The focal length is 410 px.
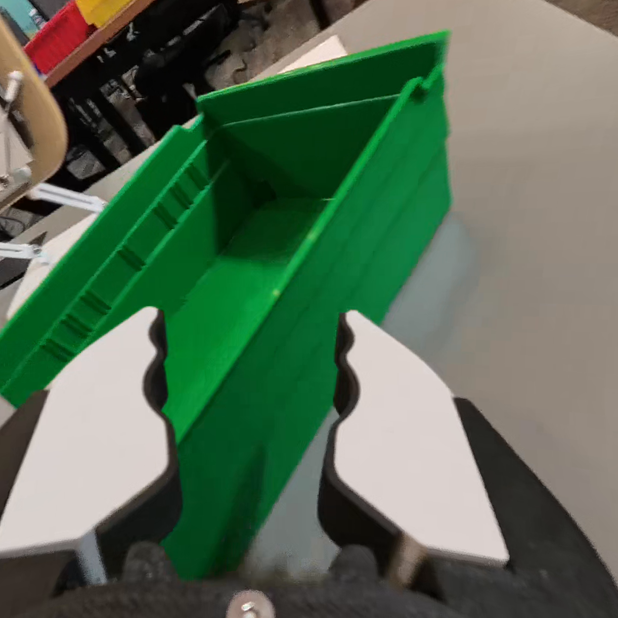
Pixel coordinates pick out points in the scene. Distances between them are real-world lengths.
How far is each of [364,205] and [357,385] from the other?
12.3 centimetres

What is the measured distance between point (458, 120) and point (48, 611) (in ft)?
1.256

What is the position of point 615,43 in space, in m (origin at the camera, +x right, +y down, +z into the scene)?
(0.203, -0.178, 0.324)

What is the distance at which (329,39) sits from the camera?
0.559 meters

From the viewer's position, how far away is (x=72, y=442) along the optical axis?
7.1 centimetres

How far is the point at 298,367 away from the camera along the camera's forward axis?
0.636 ft

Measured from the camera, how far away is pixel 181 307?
1.166 ft

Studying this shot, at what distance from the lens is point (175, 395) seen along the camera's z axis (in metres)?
0.296

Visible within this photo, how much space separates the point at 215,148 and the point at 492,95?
0.729ft

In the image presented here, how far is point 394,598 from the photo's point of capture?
5.2 cm

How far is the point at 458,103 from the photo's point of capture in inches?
14.19

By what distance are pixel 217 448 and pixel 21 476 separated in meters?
0.103

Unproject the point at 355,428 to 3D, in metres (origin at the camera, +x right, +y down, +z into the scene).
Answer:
(0.009, 0.025, 0.084)

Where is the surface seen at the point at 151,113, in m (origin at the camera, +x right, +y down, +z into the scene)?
(-0.878, -1.061, 2.195)

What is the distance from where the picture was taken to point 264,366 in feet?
0.563

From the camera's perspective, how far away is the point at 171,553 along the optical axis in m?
0.159
